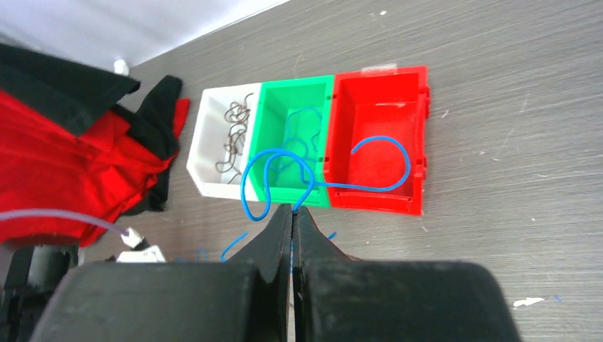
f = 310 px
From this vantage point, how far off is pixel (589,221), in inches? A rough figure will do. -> 13 inches.
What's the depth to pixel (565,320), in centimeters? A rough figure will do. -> 32 centimeters.
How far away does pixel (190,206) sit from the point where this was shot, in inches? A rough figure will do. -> 23 inches.
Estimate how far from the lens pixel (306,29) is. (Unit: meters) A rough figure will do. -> 0.57 meters.
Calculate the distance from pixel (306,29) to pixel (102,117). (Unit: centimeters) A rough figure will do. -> 38 centimeters.
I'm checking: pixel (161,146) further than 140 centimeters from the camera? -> Nope.
